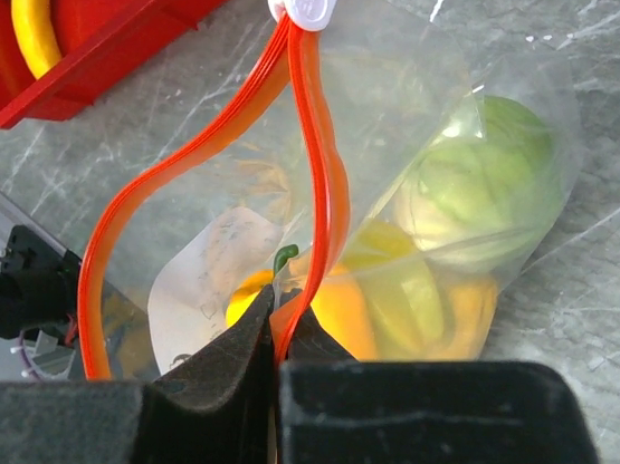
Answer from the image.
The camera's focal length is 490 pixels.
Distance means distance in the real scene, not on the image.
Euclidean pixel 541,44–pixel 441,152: 13.2 centimetres
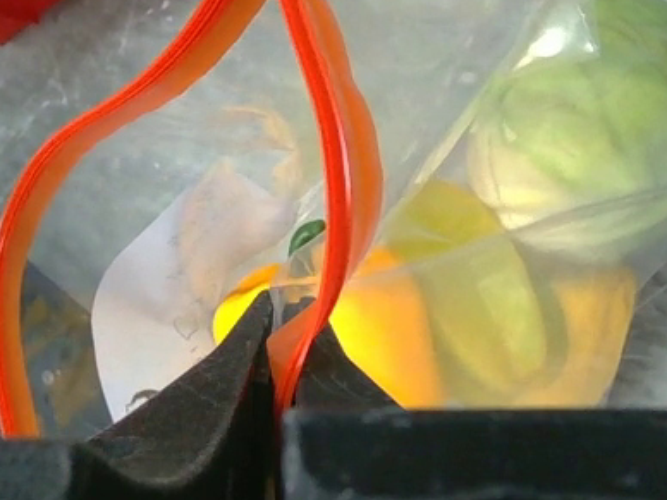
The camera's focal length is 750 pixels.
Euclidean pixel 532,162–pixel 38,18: 39.4 centimetres
